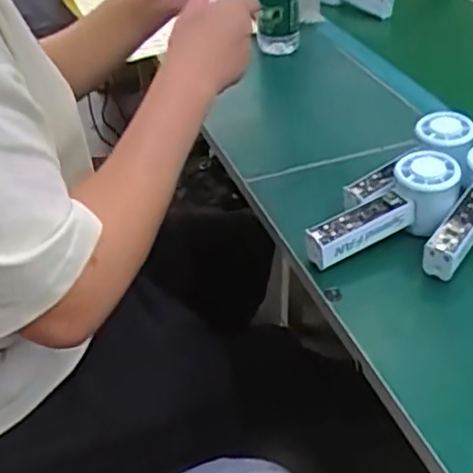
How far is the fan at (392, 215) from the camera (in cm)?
58.4
